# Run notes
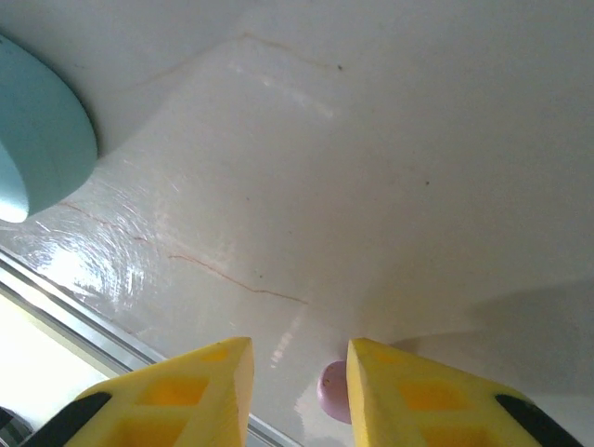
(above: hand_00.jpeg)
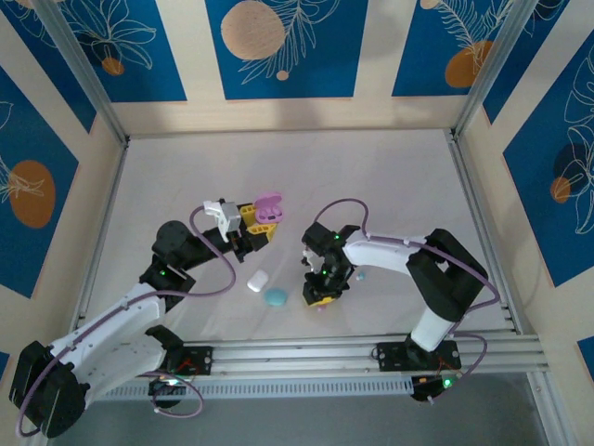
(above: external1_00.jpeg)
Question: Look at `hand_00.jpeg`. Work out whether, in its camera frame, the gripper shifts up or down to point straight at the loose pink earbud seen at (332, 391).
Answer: Down.

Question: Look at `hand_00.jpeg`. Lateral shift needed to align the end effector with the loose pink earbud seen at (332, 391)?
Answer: Right 0.3 inches.

